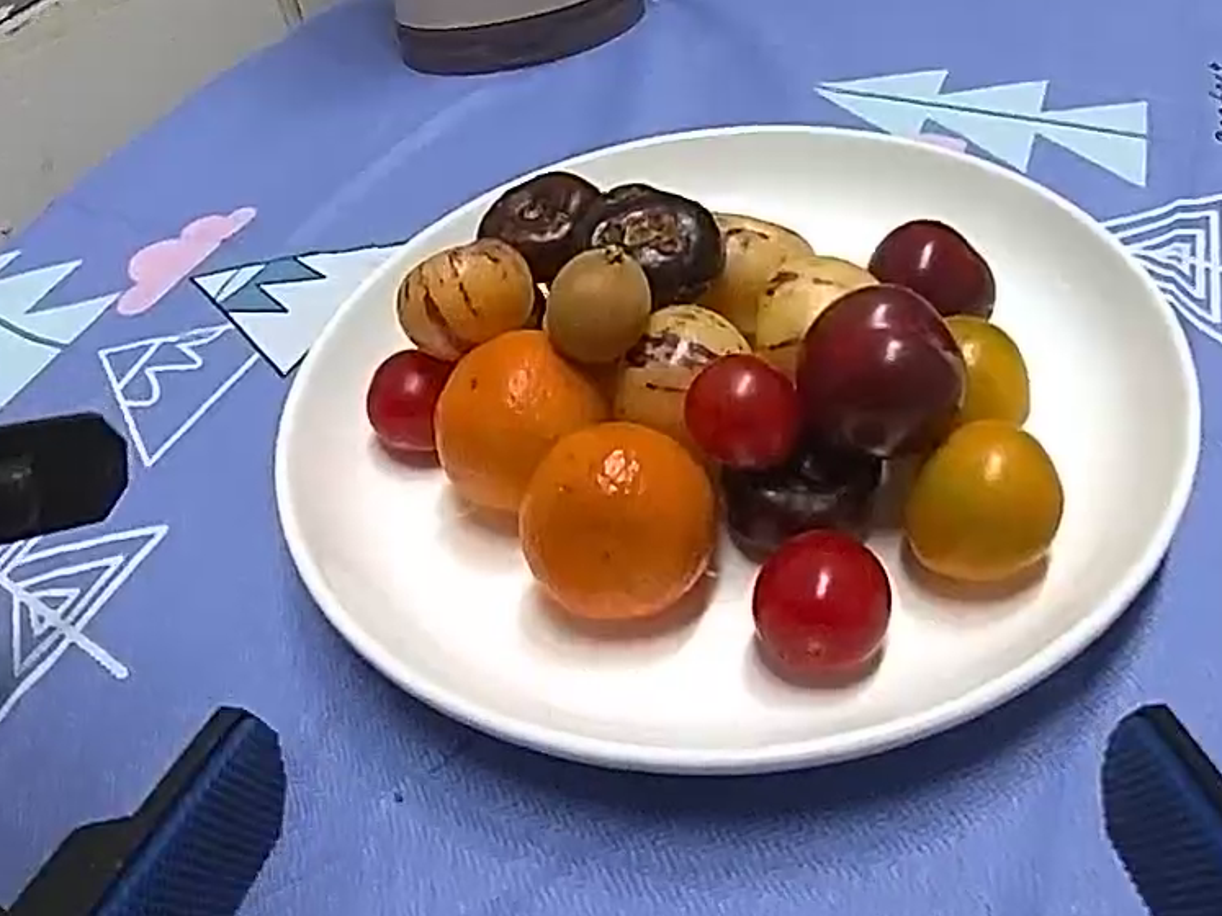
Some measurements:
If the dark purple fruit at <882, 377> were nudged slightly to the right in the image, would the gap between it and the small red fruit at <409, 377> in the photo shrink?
no
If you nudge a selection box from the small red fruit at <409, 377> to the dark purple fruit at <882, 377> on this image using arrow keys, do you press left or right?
right
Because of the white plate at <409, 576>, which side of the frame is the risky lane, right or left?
left
